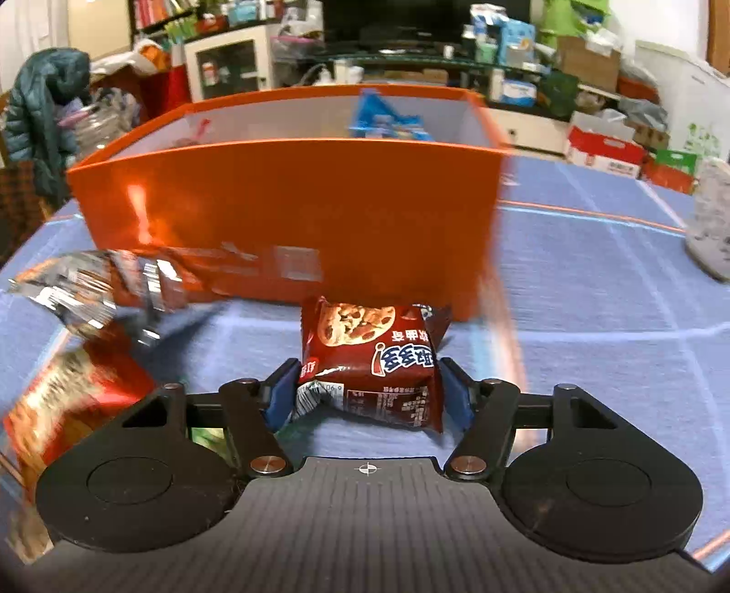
- I'm checking: the dark red cookie packet at pixel [370, 356] further than 20 centimetres from the camera? (Y/N)
- N
- What's nearer the camera in this picture, pixel [458, 99] or pixel [138, 362]? Tell me briefly.
- Pretty sure it's pixel [138, 362].
- Is the camera closer to pixel [544, 302] than to the box at pixel [292, 205]? (Y/N)
- N
- What depth does the camera see pixel [623, 93] at? Tell me briefly.
- Depth: 109.7 centimetres.
- Of pixel [468, 107] and pixel [573, 374], which has the smaller depth? Tell me briefly.
- It looks like pixel [573, 374] is nearer.
- How far into the scene is pixel [165, 163], counting from the camera? Tell me briefly.
- 14.6 centimetres from the camera.
